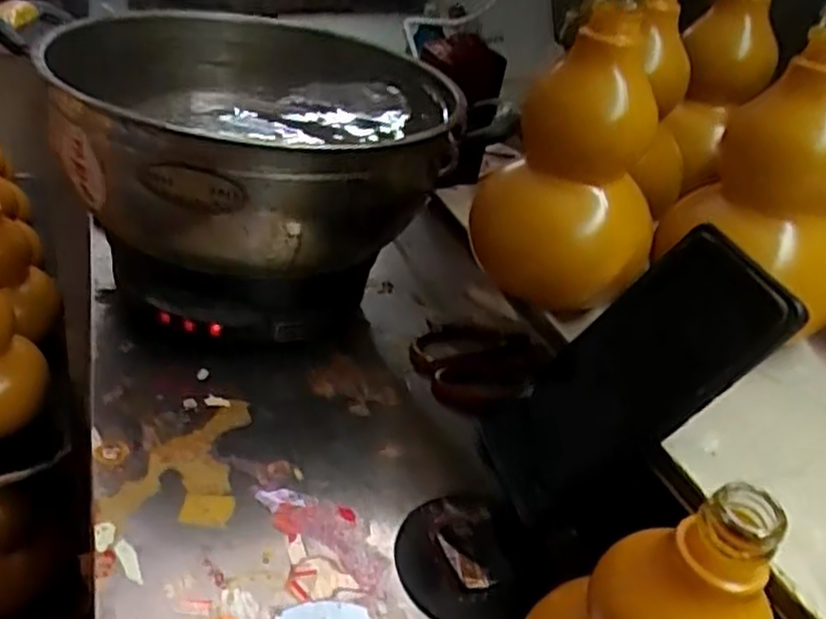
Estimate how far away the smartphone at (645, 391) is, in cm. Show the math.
Opposite edges: (506, 494), (761, 267)
Physical span parallel to the image plane ≈ 16.8 cm
Span in pixels = √((761 - 506)² + (494 - 267)²) = 341 px
Focal length ≈ 760 px
Distance = focal length × physical span / span in pixels = 760 × 16.8 / 341 = 37.4 cm
